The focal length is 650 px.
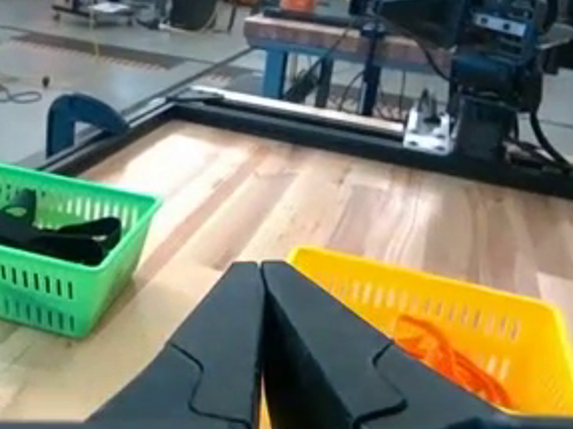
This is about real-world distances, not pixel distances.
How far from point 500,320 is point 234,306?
329 millimetres

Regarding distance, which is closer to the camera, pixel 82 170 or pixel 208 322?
pixel 208 322

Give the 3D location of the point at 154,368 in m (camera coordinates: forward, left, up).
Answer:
(0.068, 0.014, -0.016)

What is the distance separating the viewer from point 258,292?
0.092 m

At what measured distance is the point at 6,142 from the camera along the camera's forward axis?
3029 millimetres

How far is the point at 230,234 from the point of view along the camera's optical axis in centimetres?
53.6

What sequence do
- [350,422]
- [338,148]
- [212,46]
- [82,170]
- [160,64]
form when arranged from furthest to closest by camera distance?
[212,46], [160,64], [338,148], [82,170], [350,422]

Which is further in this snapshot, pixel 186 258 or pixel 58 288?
pixel 186 258

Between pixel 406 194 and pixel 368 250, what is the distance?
149 mm

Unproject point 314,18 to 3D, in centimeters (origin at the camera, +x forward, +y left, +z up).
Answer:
(186.2, -7.7, 56.4)

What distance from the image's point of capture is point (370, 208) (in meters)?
0.630

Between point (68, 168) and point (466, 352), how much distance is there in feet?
1.242

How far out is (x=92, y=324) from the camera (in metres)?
0.384

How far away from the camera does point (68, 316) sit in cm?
36.4

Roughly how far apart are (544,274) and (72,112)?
1.591 ft

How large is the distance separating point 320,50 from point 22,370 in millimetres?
1571

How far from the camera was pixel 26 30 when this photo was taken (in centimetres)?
478.3

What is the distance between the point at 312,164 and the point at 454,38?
22.1cm

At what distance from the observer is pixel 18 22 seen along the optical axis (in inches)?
192.01

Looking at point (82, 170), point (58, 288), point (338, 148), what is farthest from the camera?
point (338, 148)

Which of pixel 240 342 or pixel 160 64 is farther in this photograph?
pixel 160 64

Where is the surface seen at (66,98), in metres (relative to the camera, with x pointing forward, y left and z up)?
(0.681, 0.241, 0.127)

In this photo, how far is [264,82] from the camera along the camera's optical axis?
1.868 metres
